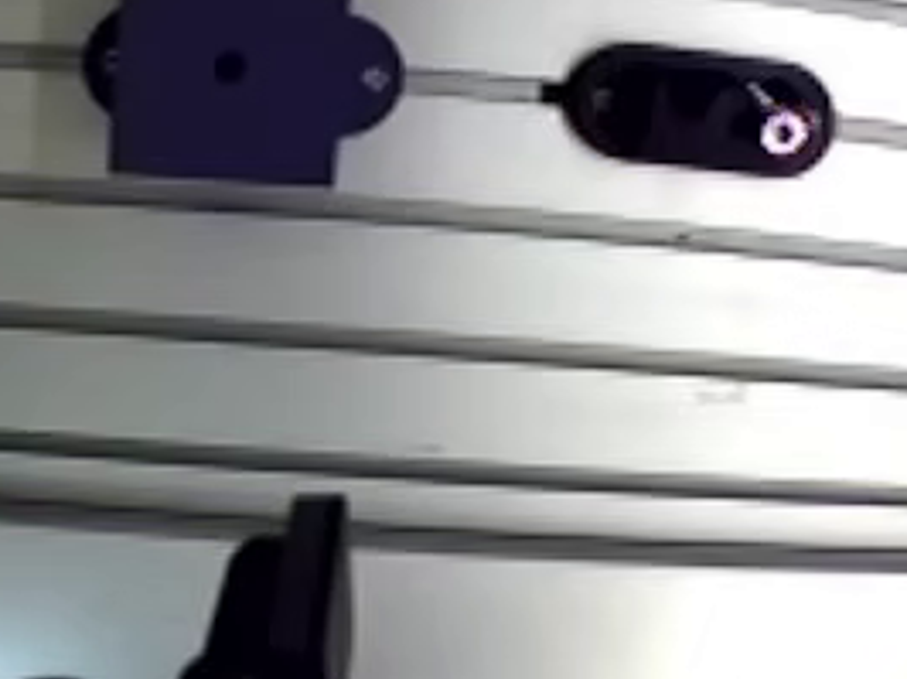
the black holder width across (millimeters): 44
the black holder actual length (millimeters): 115
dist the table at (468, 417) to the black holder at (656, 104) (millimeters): 141
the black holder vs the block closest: block
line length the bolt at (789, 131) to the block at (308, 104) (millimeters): 170
